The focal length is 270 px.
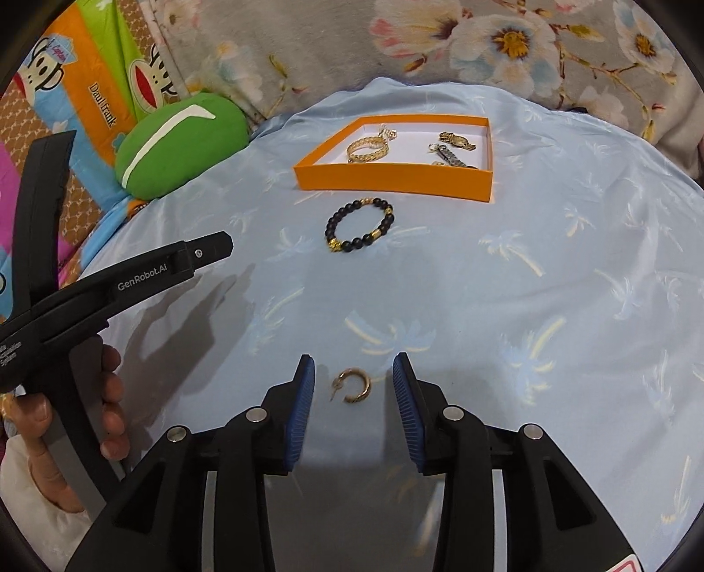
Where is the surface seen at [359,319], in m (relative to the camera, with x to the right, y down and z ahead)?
(0.003, 0.014, 0.159)

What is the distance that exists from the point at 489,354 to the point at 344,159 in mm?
307

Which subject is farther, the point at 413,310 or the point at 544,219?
the point at 544,219

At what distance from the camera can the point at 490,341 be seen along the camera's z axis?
13.1 centimetres

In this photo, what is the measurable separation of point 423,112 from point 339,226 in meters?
0.310

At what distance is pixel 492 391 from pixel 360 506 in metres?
0.081

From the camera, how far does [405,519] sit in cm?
8.4

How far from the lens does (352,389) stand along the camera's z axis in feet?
0.427

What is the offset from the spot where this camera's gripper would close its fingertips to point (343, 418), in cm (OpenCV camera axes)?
(-0.6, 2.2, -0.8)

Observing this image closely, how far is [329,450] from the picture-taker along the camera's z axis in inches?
4.39

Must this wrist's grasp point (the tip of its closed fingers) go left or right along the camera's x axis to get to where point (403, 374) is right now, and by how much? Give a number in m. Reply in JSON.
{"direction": "right", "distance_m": 0.019}

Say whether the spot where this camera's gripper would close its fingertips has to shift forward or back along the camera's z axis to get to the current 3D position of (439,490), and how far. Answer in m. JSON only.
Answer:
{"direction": "back", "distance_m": 0.040}

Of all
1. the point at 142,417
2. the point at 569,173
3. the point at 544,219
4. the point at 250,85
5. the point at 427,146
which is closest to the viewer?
the point at 142,417

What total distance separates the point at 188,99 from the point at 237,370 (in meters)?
0.749

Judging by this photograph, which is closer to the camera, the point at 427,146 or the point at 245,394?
the point at 245,394

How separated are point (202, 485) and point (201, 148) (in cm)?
63.5

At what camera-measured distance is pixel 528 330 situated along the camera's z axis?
0.425 ft

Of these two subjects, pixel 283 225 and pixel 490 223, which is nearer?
pixel 490 223

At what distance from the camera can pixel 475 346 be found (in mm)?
132

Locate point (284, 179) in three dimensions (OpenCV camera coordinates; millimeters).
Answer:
(-92, -154, 330)

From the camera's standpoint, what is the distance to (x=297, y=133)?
449 mm

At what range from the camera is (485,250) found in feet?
0.582

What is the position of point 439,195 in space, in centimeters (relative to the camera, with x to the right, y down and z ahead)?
(7.9, -9.3, 23.3)

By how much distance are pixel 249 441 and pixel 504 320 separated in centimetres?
13.8

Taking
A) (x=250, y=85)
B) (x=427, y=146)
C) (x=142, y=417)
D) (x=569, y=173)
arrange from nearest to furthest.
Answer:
(x=142, y=417) < (x=569, y=173) < (x=427, y=146) < (x=250, y=85)

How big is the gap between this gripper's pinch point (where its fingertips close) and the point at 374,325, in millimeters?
33

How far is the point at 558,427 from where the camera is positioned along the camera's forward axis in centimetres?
9.1
